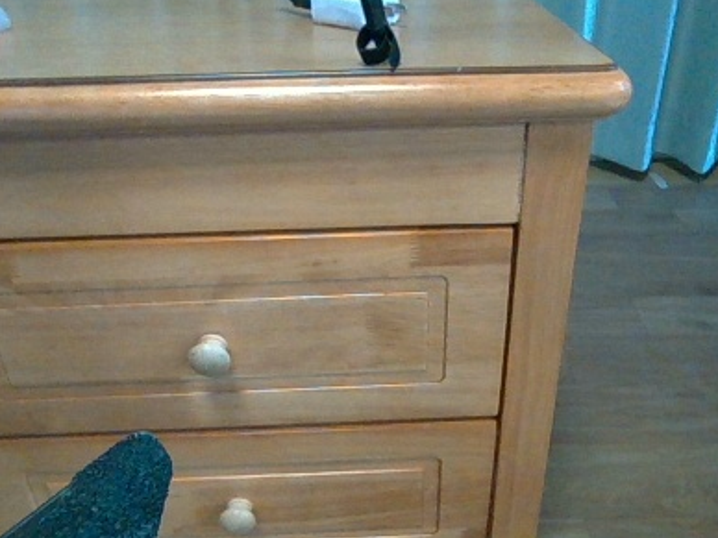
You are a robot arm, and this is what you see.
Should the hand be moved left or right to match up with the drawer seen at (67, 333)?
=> left
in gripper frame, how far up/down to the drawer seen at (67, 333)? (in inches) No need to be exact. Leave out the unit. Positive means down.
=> 7
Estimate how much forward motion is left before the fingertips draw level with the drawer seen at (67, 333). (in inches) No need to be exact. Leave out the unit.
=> 12
